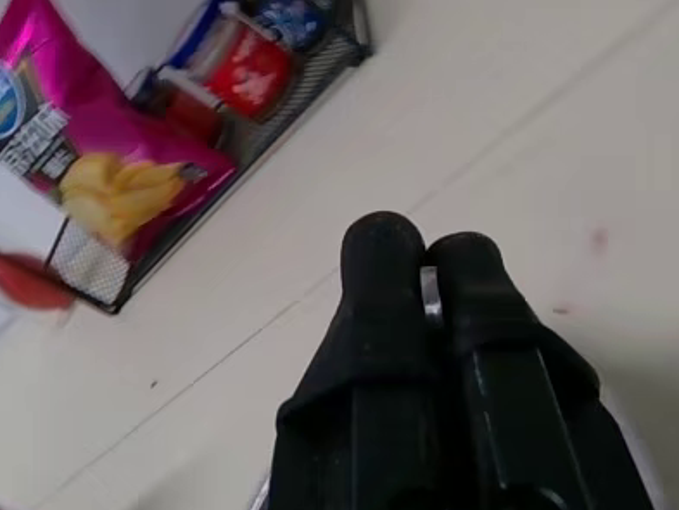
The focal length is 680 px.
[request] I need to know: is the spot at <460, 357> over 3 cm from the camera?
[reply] yes
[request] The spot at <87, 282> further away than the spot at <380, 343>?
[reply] yes
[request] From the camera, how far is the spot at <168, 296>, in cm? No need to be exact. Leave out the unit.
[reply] 46
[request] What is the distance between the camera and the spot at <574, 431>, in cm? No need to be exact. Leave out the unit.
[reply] 7
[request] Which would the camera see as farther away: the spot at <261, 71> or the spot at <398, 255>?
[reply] spot at <261, 71>
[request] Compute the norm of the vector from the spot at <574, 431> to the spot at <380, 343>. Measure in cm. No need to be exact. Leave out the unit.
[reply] 2
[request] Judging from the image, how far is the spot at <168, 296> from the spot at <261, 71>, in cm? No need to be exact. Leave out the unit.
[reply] 17
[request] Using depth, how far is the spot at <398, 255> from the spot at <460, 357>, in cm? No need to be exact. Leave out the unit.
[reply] 2
